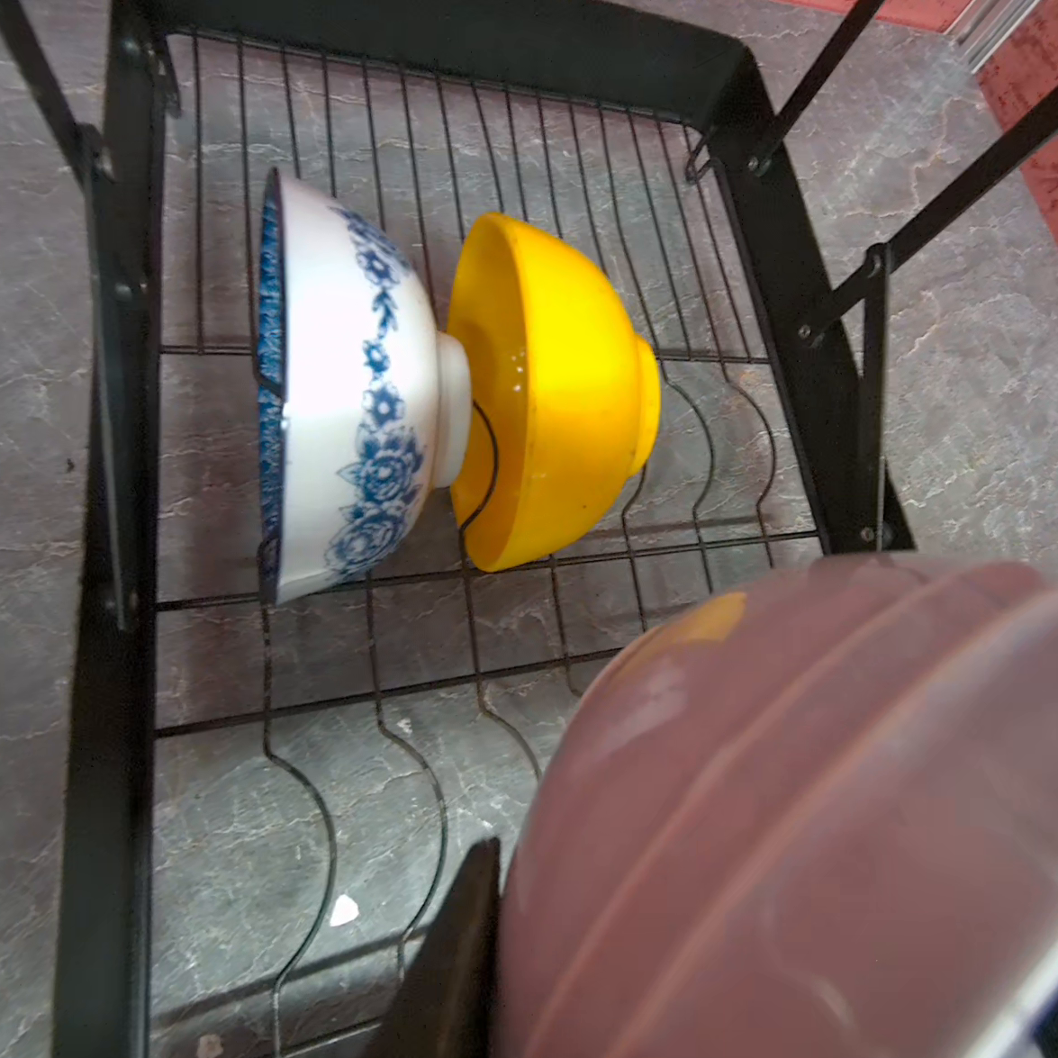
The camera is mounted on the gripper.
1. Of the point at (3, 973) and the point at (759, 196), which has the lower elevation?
The point at (3, 973)
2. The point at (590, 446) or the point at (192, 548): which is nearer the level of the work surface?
The point at (192, 548)
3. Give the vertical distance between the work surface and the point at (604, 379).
10.9 cm
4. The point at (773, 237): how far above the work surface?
4.9 cm
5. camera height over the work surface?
25.1 cm
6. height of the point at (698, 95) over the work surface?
4.3 cm
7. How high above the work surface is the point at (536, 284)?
11.8 cm
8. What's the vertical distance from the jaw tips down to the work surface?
15.1 cm
